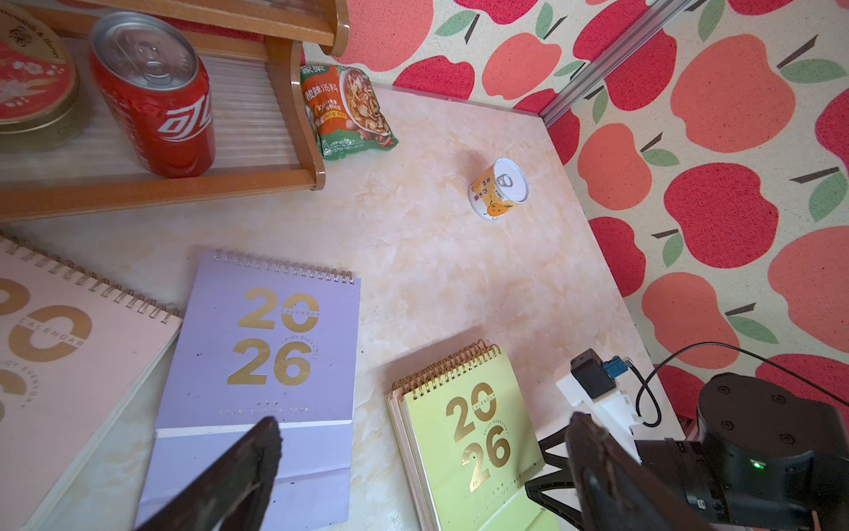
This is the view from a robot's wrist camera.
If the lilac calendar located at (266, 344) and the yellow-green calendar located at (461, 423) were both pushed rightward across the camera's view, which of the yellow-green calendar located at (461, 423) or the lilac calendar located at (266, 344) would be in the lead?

The yellow-green calendar.

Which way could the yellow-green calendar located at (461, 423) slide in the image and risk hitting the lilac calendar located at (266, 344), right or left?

Left.

